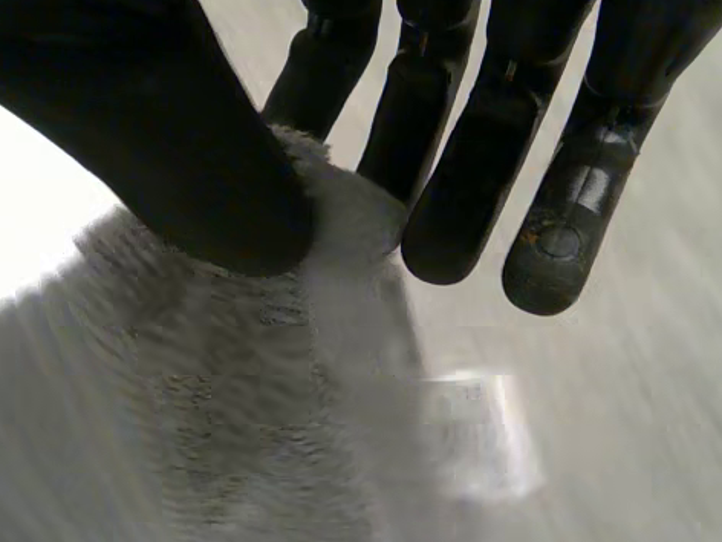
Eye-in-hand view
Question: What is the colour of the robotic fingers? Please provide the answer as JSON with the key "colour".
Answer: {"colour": "black"}

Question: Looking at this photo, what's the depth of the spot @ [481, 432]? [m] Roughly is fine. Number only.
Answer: 0.62

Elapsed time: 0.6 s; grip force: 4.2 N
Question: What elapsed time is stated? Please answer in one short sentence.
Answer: The stated elapsed time is 0.6 s.

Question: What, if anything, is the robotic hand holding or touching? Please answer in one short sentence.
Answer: The hand is holding a grey, fabric-like item.

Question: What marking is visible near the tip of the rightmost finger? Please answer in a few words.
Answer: A small circular outline.

